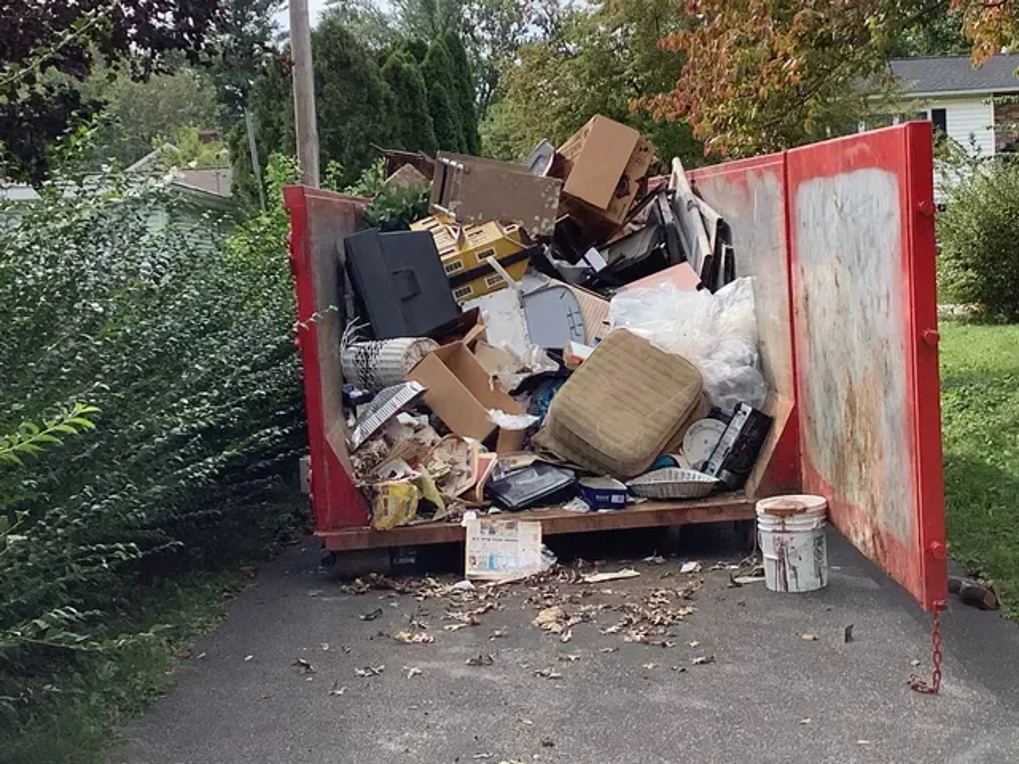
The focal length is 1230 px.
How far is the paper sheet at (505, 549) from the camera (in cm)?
581.6
